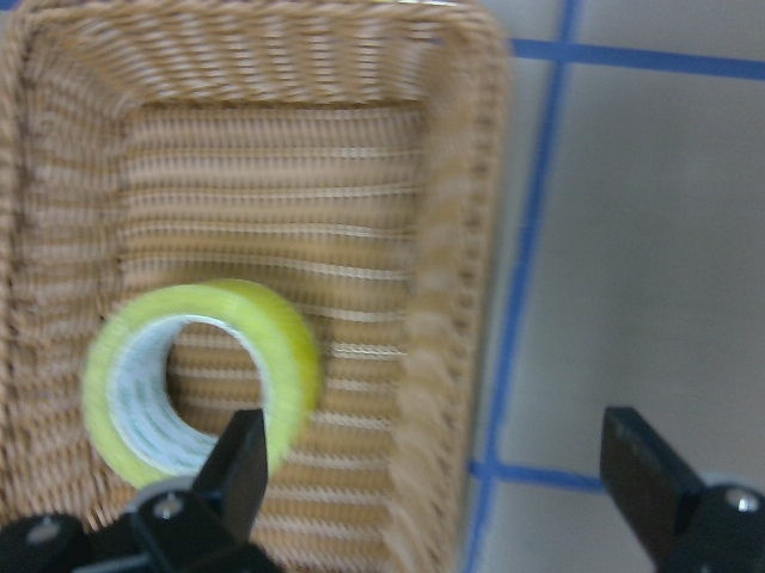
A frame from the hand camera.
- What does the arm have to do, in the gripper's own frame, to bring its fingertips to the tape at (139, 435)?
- 5.5 inches left, then 2.4 inches down, then 4.1 inches forward
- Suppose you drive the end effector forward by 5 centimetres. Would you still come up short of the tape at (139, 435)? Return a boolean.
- true
